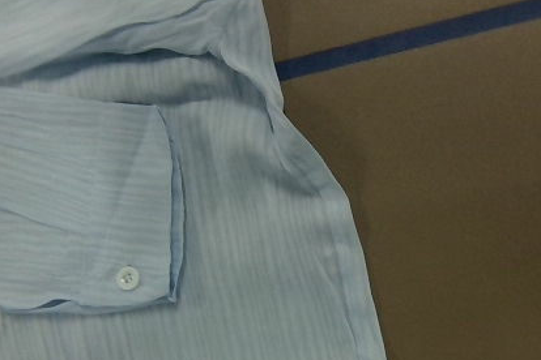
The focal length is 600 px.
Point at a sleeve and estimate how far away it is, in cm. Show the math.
Position in the image: (39, 201)
Edge pixels: (35, 311), (39, 93)
Span in pixels = √((39 − 35)² + (311 − 93)²) = 218 px
Real span ≈ 11.7 cm
Depth = focal length × real span ÷ span in pixels = 600 × 11.7 ÷ 218 = 32.2 cm
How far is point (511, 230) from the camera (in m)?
0.29
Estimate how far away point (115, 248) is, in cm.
31.8
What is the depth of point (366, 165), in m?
0.30
